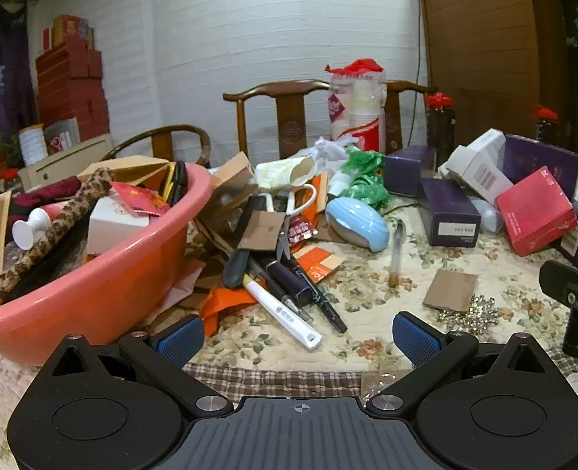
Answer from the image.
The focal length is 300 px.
depth check: the spot at (181, 60) vs the spot at (333, 239), which is farther
Tell me briefly. -> The farther one is the spot at (181, 60).
I'd like the distance from the camera to the spot at (274, 375). [centimetres] Tell me briefly. -> I'd say 18.9 centimetres.
Report the point-to-point distance between the spot at (274, 375) and the spot at (113, 298). [centimetres] Tell me briefly. -> 12.5 centimetres
Work out how far the spot at (113, 298) is from the camera's viewpoint. [centimetres] Tell me briefly. -> It's roughly 18.2 centimetres from the lens.
Which of the spot at (291, 2) or the spot at (526, 347) is the shorter distance from the camera? Tell me briefly. -> The spot at (526, 347) is nearer.
distance from camera to the spot at (405, 141)? [centimetres] Tell me briefly. -> Depth: 142.4 centimetres.
Any idea how far the spot at (181, 60) is from the spot at (526, 347)? [centimetres] Tell me briefly. -> My estimate is 163.3 centimetres.
